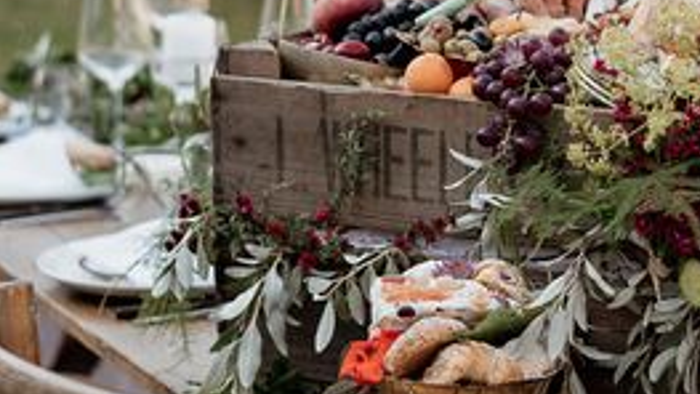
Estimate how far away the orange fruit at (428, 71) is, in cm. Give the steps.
Edges: (402, 75), (454, 75)
True span ≈ 6.1 cm
Span in pixels = 454 - 402 = 52 px
Focal length ≈ 2550 px
Depth = focal length · true span / span in pixels = 2550 · 6.1 / 52 = 299.1 cm
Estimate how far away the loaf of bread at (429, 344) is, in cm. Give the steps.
Edges: (386, 376), (457, 317)
True span ≈ 9.7 cm
Span in pixels = √((457 - 386)² + (376 - 317)²) = 92 px
Depth = focal length · true span / span in pixels = 2550 · 9.7 / 92 = 268.9 cm
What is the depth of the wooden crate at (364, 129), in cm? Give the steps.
Edges: (211, 79), (478, 152)
True span ≈ 33.0 cm
Span in pixels = √((478 - 211)² + (152 - 79)²) = 277 px
Depth = focal length · true span / span in pixels = 2550 · 33.0 / 277 = 303.8 cm
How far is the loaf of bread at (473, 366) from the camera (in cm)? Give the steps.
Edges: (423, 374), (524, 373)
True span ≈ 10.8 cm
Span in pixels = √((524 - 423)² + (374 - 373)²) = 101 px
Depth = focal length · true span / span in pixels = 2550 · 10.8 / 101 = 272.7 cm
